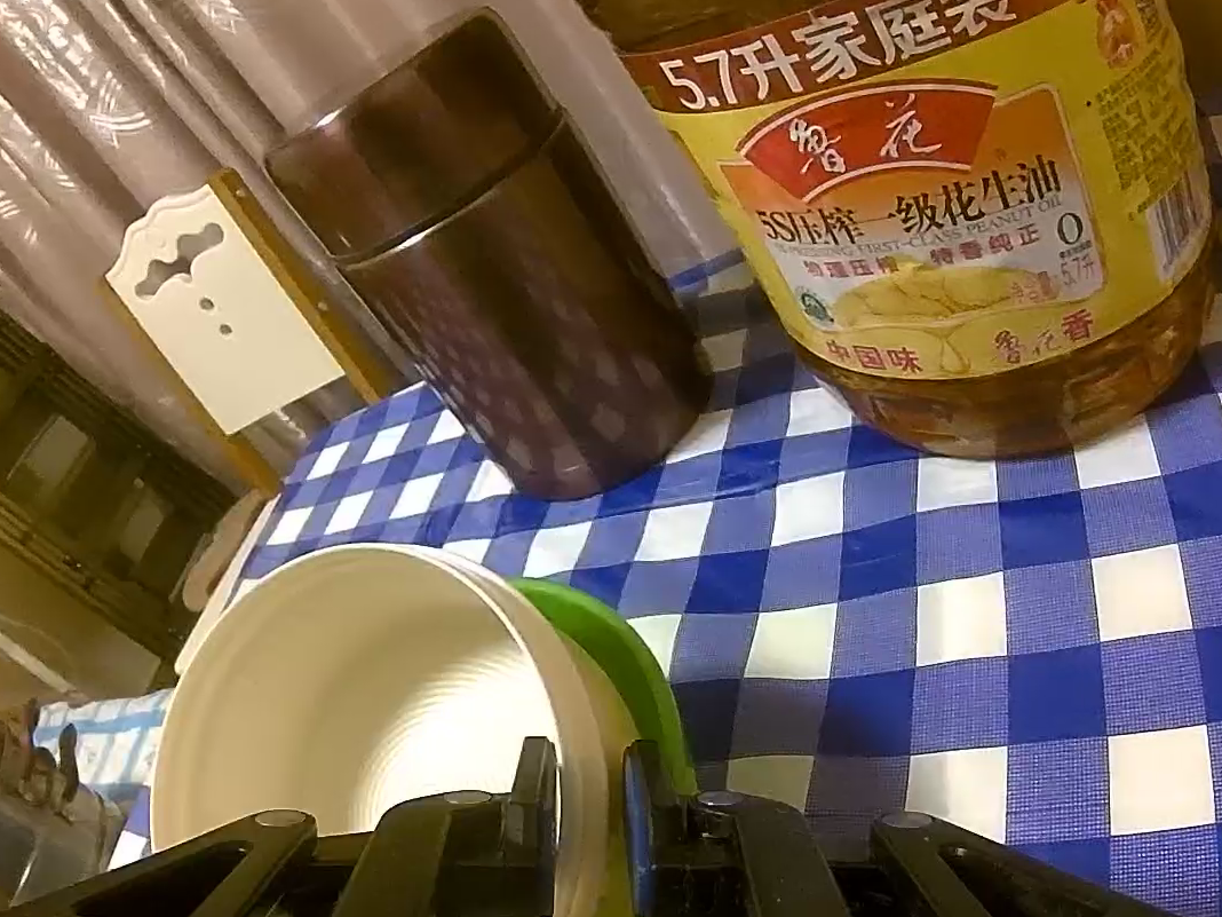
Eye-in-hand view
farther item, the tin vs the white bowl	The tin.
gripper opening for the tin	0.10 m.
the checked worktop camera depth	0.21 m.
